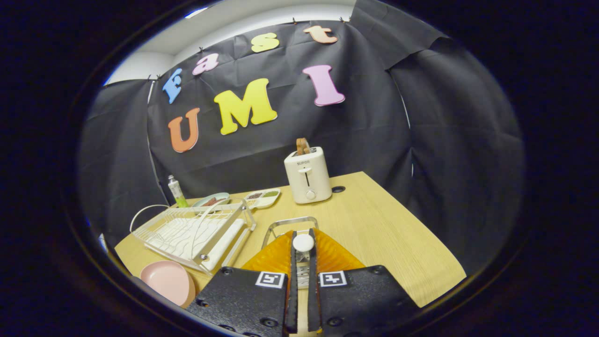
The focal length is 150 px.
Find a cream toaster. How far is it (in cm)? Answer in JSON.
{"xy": [304, 165], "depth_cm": 41.8}
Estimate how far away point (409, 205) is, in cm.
79.1
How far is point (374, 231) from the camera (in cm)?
26.0
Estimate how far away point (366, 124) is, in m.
0.70
